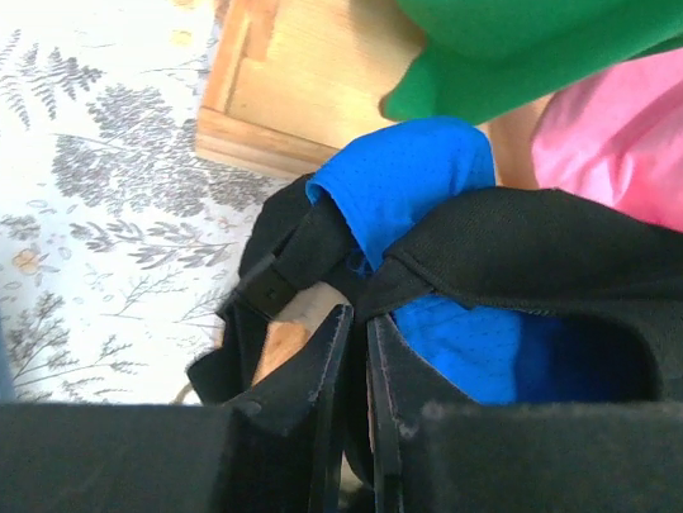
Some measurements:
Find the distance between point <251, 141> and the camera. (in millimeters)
roughly 346 millimeters
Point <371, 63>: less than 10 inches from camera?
no
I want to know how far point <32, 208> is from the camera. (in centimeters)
roughly 34.3 centimeters
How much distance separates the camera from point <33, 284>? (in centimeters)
roughly 33.3 centimeters
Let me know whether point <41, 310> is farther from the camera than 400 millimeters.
no
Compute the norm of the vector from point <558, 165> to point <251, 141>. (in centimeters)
roughly 25.4 centimeters
